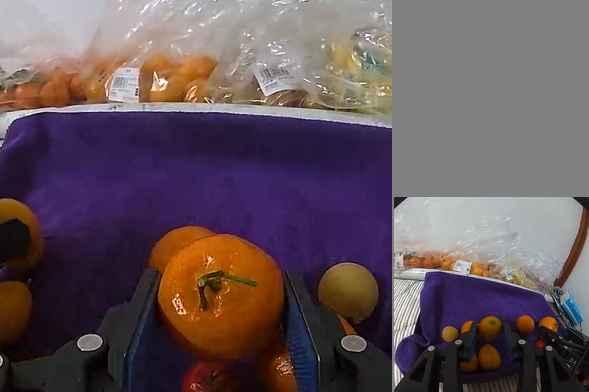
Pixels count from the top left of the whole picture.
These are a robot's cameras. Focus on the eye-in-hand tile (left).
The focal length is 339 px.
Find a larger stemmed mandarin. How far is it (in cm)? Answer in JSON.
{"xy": [221, 301], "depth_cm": 9.8}
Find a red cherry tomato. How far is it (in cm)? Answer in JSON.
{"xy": [211, 389], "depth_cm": 11.3}
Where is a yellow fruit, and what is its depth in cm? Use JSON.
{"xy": [348, 291], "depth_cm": 13.1}
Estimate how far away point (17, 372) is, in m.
0.066
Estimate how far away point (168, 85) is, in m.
0.304
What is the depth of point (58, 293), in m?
0.176
